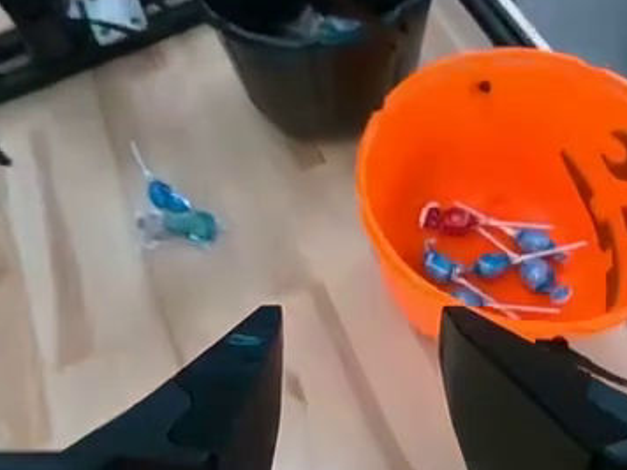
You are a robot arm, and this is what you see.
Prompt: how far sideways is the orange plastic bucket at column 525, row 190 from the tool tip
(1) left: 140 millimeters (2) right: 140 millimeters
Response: (2) right: 140 millimeters

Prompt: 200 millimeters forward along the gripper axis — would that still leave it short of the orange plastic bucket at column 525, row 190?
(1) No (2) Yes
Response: (2) Yes

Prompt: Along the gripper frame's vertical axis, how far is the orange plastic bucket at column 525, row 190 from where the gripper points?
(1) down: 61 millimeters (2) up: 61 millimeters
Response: (1) down: 61 millimeters

